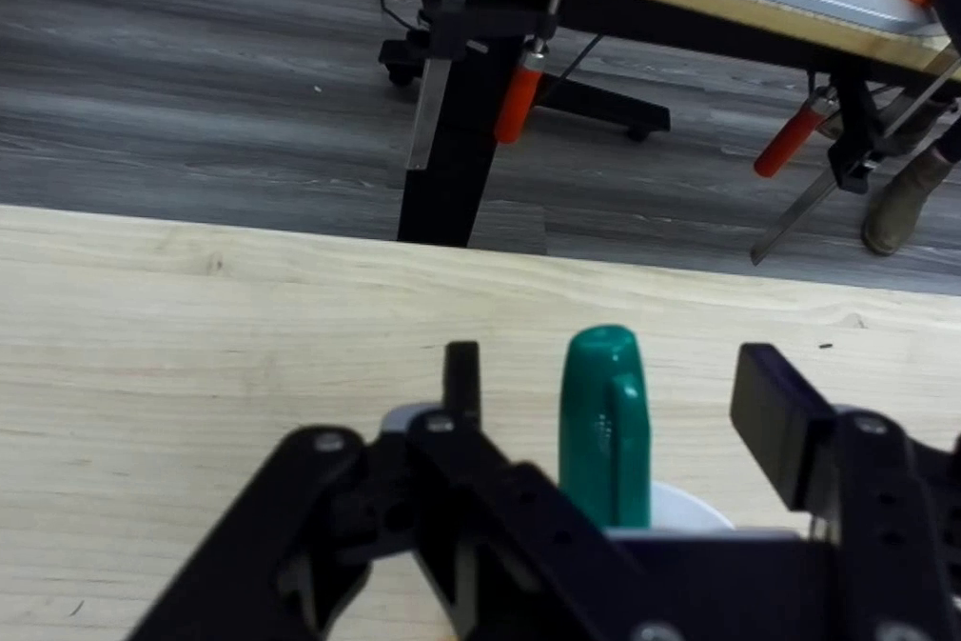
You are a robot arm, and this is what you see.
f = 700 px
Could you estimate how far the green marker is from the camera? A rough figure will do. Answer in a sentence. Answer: From the lens, the green marker is about 15 centimetres away.
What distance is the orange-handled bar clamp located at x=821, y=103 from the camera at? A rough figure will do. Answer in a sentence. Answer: The orange-handled bar clamp located at x=821, y=103 appears at a camera distance of 56 centimetres.
